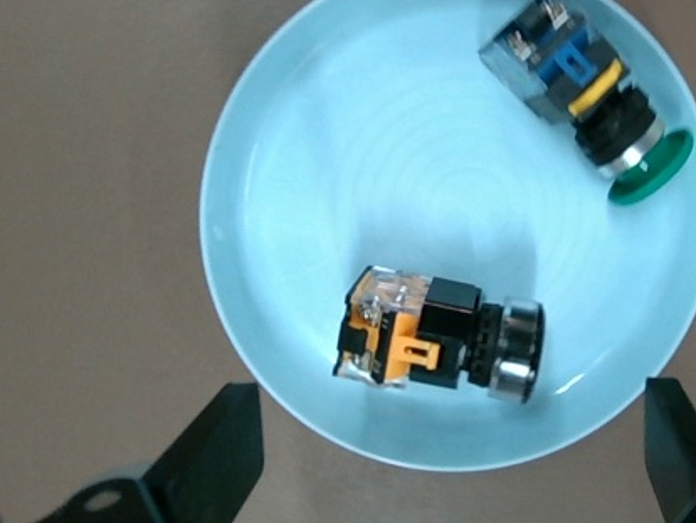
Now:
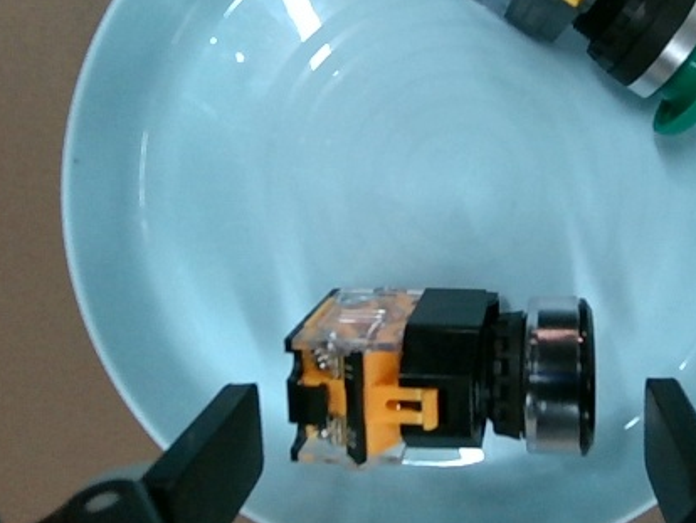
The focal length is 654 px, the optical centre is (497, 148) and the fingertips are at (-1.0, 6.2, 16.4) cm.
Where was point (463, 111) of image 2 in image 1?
[481, 160]
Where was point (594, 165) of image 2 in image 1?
[563, 213]
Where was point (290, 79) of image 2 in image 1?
[365, 117]
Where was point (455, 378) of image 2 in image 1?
[452, 339]
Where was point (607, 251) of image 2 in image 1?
[561, 272]
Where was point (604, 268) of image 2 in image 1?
[557, 283]
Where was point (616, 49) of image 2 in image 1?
[594, 144]
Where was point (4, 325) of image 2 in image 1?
[130, 254]
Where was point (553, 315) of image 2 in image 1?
[521, 310]
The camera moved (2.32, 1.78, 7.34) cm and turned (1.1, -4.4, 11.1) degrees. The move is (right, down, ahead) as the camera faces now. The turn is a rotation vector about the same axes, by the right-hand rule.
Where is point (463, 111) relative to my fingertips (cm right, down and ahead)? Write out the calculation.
Match in image 1: (481, 160)
Lens distortion: small
With the camera's turn undone = (481, 160) rotated by (-1.1, 4.4, -11.1) degrees = (535, 171)
Parallax in x = 535 - 463 = 72 px
Pixels from centre = 535 - 497 = 38 px
Depth = (focal length * move right - pixels from centre * move ahead) / parallax = (654 * 2.32 - 38 * 7.34) / 72 = (1517.28 - 278.92) / 72 = 1238.36 / 72 = 17.2 cm
Right of the camera = (x - centre x) * depth / focal length = (463 - 497) * 17.2 / 654 = -0.9 cm
Down from the camera = (y - centre y) * depth / focal length = (111 - 148) * 17.2 / 654 = -1.0 cm
From the fingertips = (right, down, depth) - fingertips = (-0.9, -1.0, 17.2) - (-1.0, 6.2, 16.4) = (0.1, -7.2, 0.8) cm
Would closing now pinch that exact spot? no
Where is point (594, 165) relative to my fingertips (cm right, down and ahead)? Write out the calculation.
Match in image 1: (563, 213)
Lens distortion: small
With the camera's turn undone = (563, 213) rotated by (-1.1, 4.4, -11.1) degrees = (627, 207)
Parallax in y = 207 - 165 = 42 px
Pixels from centre = 207 - 148 = 59 px
Depth = (focal length * move down - pixels from centre * move ahead) / parallax = (654 * 1.78 - 59 * 7.34) / 42 = (1164.12 - 433.06) / 42 = 731.06 / 42 = 17.4 cm
Right of the camera = (x - centre x) * depth / focal length = (594 - 497) * 17.4 / 654 = 2.6 cm
Down from the camera = (y - centre y) * depth / focal length = (165 - 148) * 17.4 / 654 = 0.5 cm
From the fingertips = (right, down, depth) - fingertips = (2.6, 0.5, 17.4) - (-1.0, 6.2, 16.4) = (3.6, -5.7, 1.0) cm
Would closing now pinch that exact spot? no
